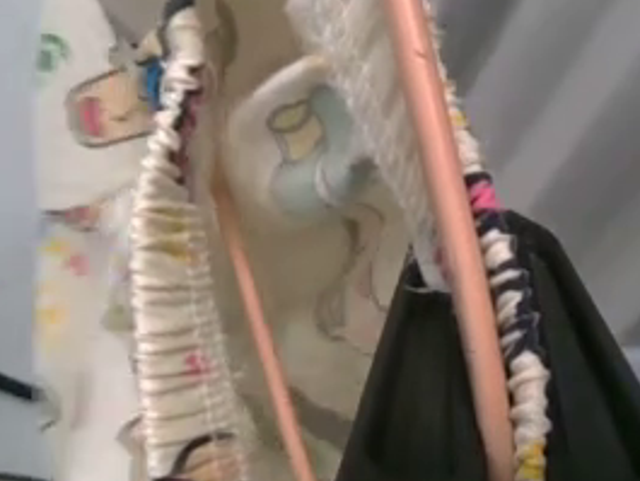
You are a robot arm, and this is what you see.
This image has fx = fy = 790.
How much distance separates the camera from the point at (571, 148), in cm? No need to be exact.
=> 128 centimeters.
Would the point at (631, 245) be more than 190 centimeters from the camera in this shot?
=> Nope.
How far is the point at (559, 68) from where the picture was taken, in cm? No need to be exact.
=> 126 centimeters.
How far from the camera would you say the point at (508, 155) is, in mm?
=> 1412 millimeters.
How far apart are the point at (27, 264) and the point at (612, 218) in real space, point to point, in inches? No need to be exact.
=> 37 inches.
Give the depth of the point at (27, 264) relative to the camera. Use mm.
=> 1202 millimeters.
